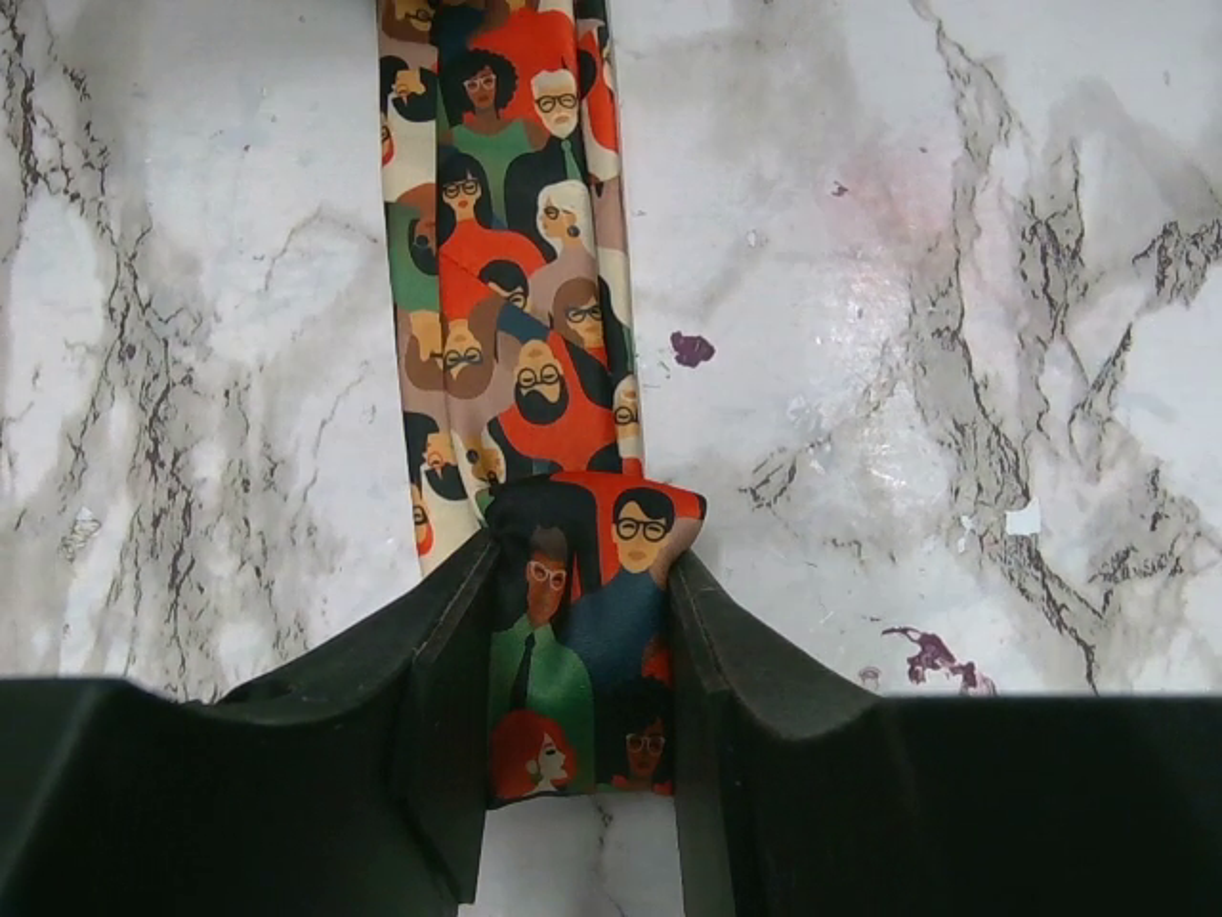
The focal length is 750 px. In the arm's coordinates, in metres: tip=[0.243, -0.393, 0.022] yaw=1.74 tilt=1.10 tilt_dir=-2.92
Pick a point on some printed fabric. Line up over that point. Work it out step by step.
Printed fabric: at (506, 247)
Spot straight below the gripper: (584, 561)
Offset right in the picture ~ -0.016 m
Offset up in the picture ~ 0.067 m
Picture right, in the arm's axes = (cos(yaw), sin(yaw)) = (cos(1.74), sin(1.74)) = (-0.168, 0.986)
Picture up, in the arm's axes = (-sin(yaw), cos(yaw)) = (-0.986, -0.168)
Move = offset right * picture right + offset up * picture up = -0.016 * (-0.168, 0.986) + 0.067 * (-0.986, -0.168) = (-0.063, -0.027) m
Goal = tip + move = (0.243, -0.393) + (-0.063, -0.027) = (0.180, -0.420) m
Length of the move = sqrt((-0.063)**2 + (-0.027)**2) = 0.069 m
Lined up before the move (within 0.02 m)? 0.069 >= 0.02, so no
